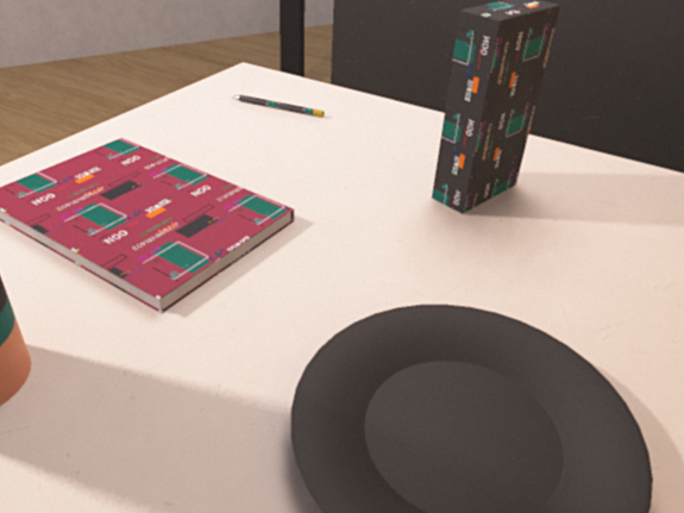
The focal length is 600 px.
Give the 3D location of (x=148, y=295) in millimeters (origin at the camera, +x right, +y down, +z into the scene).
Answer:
(-146, 30, 453)

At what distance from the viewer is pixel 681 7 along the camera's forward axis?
0.848 m

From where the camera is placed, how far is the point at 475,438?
0.368 meters

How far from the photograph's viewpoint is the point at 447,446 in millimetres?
362

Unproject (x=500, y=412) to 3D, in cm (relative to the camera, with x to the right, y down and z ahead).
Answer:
(10.2, 10.0, 38.5)

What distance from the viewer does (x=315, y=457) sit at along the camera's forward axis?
0.339 m

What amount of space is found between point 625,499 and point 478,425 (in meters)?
0.089

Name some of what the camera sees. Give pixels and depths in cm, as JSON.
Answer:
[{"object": "box", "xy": [491, 99], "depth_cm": 52.5}, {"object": "pen", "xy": [280, 105], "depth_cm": 76.7}, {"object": "plate", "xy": [466, 433], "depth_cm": 37.0}, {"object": "book", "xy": [139, 219], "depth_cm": 52.7}]

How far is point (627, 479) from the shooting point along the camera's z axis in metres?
0.337

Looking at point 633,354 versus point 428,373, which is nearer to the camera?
point 428,373

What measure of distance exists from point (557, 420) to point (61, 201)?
45.1 centimetres

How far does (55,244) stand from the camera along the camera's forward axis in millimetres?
503

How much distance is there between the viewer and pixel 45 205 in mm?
538

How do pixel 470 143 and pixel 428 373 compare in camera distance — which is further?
pixel 470 143

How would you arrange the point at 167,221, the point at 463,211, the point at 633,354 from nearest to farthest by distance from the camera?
the point at 633,354, the point at 167,221, the point at 463,211

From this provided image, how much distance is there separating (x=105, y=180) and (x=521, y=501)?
460mm

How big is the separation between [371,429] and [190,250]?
0.219 m

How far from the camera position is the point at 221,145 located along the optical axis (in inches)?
26.89
